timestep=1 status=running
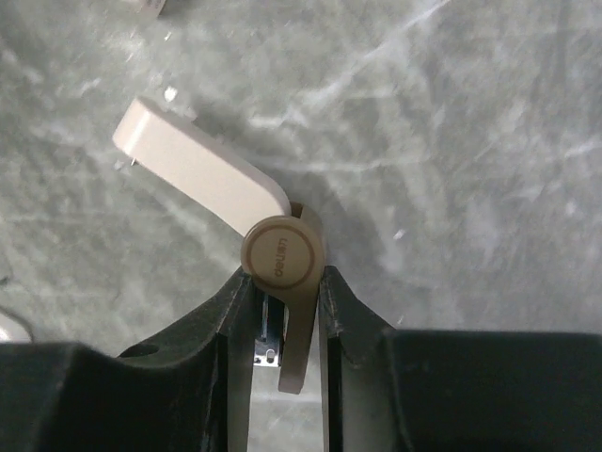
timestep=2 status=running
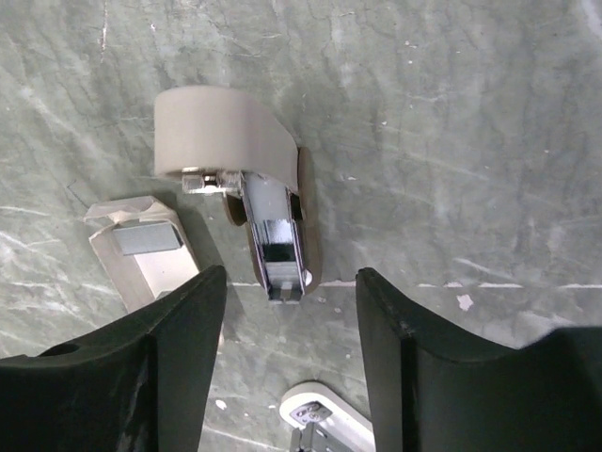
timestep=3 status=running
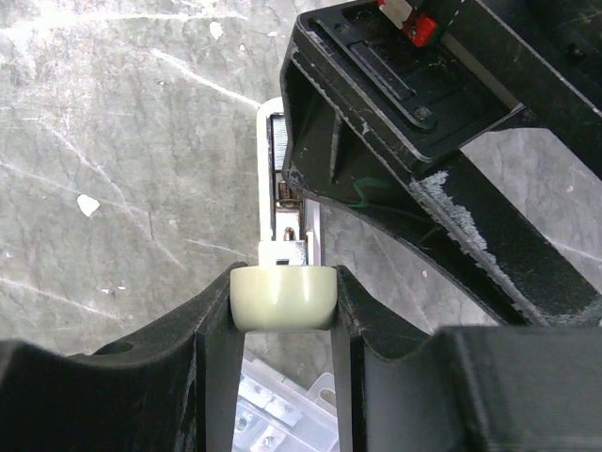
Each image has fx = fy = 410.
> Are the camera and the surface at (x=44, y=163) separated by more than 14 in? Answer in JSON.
{"estimate": false}
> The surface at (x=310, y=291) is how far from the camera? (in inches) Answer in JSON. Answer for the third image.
{"estimate_in": 4.2}
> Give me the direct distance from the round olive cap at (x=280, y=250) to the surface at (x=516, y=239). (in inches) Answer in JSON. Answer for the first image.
{"estimate_in": 3.3}
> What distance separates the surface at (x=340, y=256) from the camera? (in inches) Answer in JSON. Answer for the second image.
{"estimate_in": 6.6}
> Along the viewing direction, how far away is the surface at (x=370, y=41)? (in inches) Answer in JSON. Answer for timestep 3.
{"estimate_in": 4.1}
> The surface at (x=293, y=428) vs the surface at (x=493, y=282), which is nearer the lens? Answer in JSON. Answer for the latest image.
{"estimate": "surface at (x=493, y=282)"}
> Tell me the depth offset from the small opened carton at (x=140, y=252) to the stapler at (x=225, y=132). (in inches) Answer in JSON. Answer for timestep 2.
{"estimate_in": -3.7}
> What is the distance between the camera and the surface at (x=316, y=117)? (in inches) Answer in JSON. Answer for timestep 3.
{"estimate_in": 5.4}
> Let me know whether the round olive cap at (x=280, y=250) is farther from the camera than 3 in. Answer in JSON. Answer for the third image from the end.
{"estimate": true}
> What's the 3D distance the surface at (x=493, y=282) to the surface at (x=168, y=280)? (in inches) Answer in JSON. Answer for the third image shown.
{"estimate_in": 6.3}
